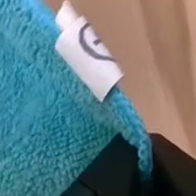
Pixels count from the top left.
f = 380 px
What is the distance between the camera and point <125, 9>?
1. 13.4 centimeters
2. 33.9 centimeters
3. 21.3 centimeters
3
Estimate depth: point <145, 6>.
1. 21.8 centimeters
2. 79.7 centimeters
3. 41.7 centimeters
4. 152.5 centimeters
1
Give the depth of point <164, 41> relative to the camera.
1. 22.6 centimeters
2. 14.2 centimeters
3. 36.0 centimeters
1
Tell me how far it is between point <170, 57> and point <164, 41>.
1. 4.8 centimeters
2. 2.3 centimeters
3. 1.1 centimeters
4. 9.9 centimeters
3
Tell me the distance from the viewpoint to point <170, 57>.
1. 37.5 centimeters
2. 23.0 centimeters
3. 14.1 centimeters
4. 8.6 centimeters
2
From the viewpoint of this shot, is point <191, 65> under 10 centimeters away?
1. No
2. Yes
1
